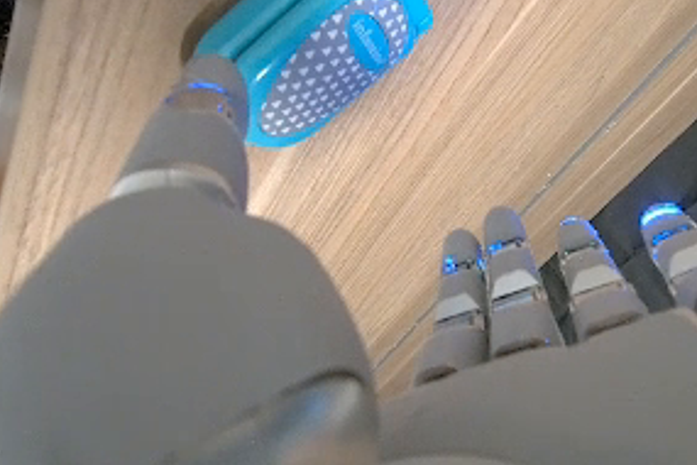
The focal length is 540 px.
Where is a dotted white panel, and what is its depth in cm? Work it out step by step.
Location: (316, 79)
Endpoints: (261, 129), (399, 5)
Size in pixels = √((399 - 261)² + (129 - 5)²) = 186 px
Physical size ≈ 6.0 cm
Depth = focal length × physical size / size in pixels = 540 × 6.0 / 186 = 17.4 cm
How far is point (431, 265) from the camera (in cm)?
51.9
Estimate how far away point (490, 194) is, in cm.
46.6
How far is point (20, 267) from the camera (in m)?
0.219
